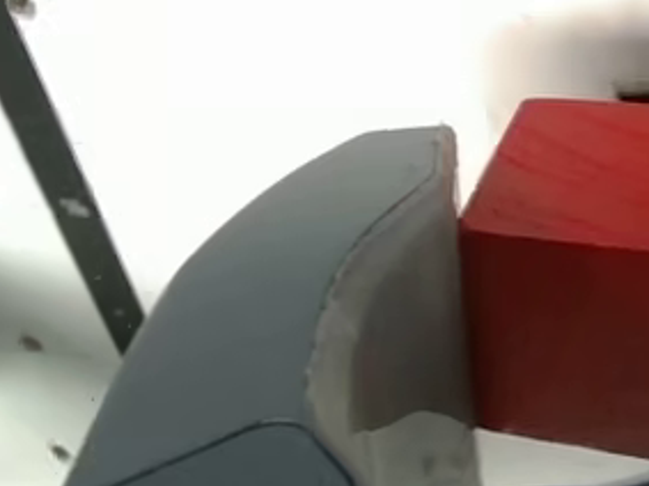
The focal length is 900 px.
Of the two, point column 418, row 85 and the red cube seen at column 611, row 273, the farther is point column 418, row 85.
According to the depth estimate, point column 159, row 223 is 0.30 m from the camera.
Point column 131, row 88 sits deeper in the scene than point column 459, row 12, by 0.05 m.
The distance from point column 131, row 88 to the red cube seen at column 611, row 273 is 0.19 m.
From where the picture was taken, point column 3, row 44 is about 0.28 m away.
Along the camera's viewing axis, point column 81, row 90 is 0.28 m out.
